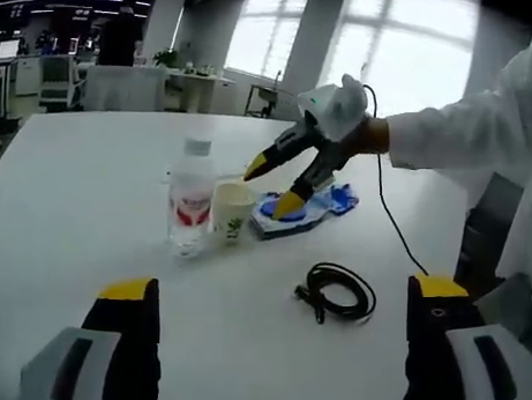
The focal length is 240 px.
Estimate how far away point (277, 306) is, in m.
0.293
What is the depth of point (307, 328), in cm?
27.0
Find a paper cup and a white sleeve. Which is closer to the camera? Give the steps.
Paper cup: pixel (234, 200), depth ~ 36.9 cm
White sleeve: pixel (432, 141), depth ~ 28.8 cm
Depths: 28.8 < 36.9
Closer: white sleeve
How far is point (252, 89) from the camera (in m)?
3.218
